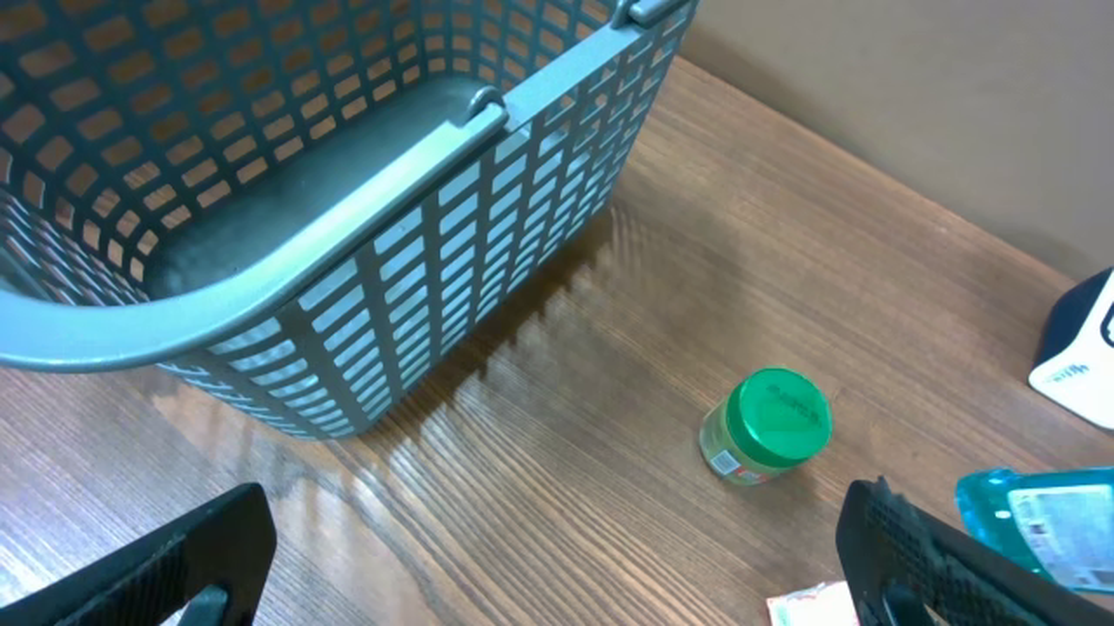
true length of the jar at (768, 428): 9.5 centimetres
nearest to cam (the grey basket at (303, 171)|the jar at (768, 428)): the jar
